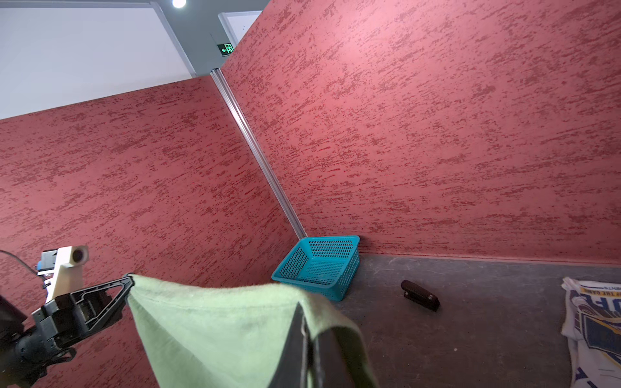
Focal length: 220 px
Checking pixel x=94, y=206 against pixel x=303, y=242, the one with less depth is pixel x=94, y=206.
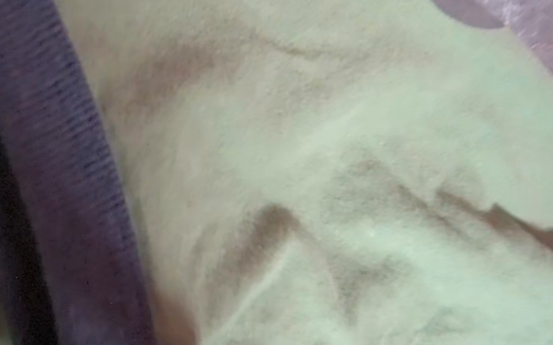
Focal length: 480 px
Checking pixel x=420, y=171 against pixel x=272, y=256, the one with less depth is pixel x=272, y=256.
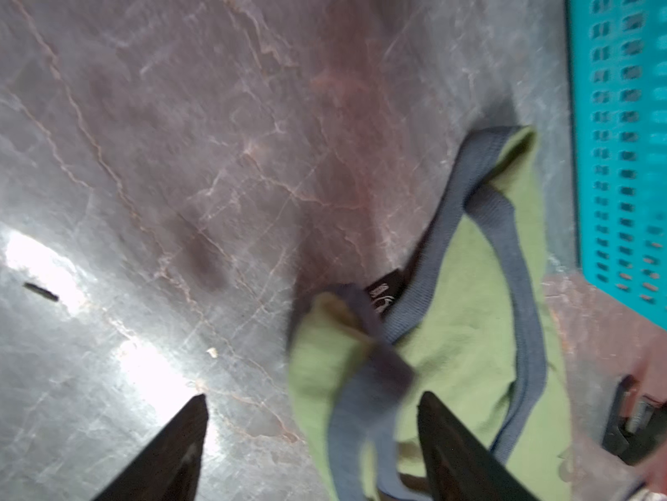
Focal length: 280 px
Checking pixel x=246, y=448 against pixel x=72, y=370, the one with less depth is pixel x=72, y=370.
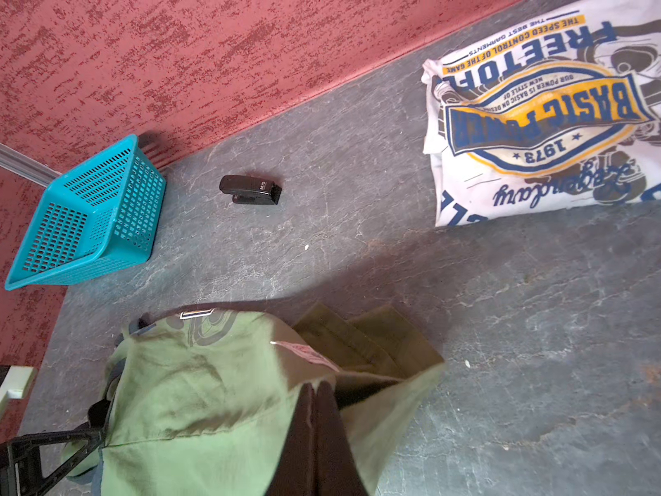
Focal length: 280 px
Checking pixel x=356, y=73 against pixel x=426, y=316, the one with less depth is pixel x=426, y=316.
